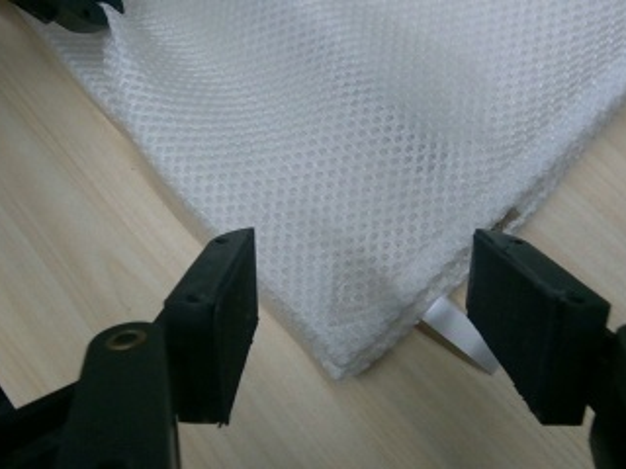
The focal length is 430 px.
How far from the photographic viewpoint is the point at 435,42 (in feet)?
0.532

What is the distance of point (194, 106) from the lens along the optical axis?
17.4 cm

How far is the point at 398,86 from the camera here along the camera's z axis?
16.2cm

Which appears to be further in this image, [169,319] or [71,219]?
[71,219]

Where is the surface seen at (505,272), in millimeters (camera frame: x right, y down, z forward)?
(39, 8, 84)

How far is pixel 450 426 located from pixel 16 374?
0.168m

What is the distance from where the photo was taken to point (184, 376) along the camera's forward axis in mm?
71

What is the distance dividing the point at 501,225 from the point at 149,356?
0.126 m

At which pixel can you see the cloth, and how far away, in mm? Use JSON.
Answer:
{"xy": [353, 127], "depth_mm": 162}

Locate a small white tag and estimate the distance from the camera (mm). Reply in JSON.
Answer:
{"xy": [454, 325], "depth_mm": 146}

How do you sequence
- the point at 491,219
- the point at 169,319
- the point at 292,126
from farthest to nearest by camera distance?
the point at 292,126, the point at 491,219, the point at 169,319

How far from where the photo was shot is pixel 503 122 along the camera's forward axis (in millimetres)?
153

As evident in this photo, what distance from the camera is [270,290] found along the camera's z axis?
0.156 m

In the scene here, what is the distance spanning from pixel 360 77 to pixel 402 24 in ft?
0.088

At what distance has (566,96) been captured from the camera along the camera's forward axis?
0.491 feet

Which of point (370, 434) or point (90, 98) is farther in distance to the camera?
point (90, 98)

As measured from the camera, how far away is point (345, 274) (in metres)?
0.151

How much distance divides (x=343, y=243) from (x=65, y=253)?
0.378ft

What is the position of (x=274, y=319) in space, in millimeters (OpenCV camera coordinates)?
(-14, 31, 158)
